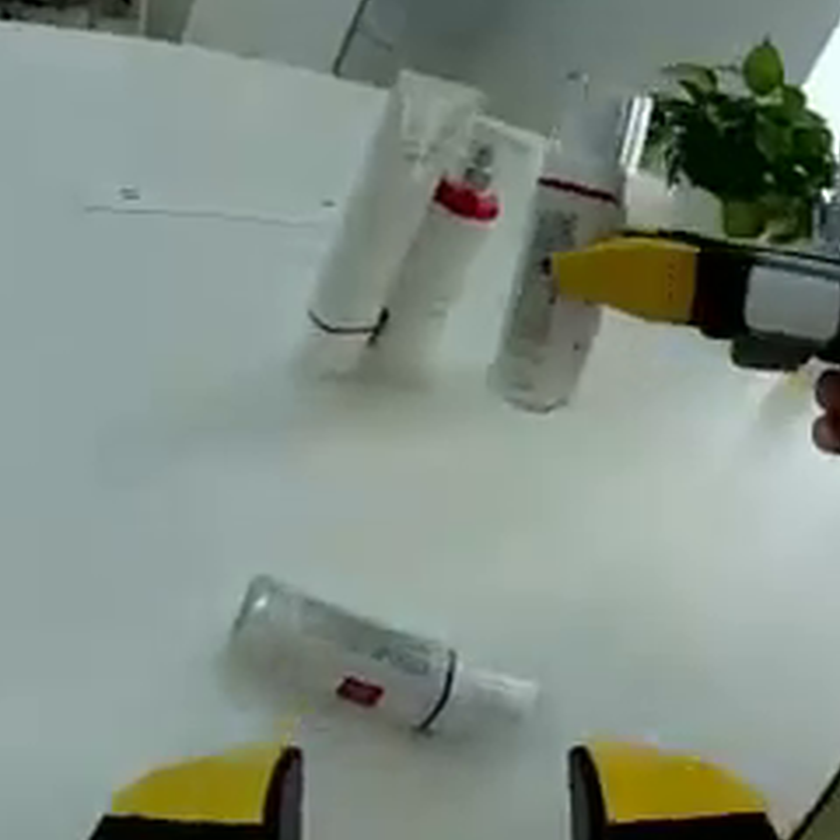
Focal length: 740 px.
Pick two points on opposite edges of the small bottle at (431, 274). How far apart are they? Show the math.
Actual size ≈ 14.7 cm
Edges: (388, 364), (493, 147)
Apparent size = √((493 - 388)² + (364 - 147)²) = 241 px
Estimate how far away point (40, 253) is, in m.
0.414
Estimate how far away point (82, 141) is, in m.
0.569
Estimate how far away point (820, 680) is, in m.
0.398
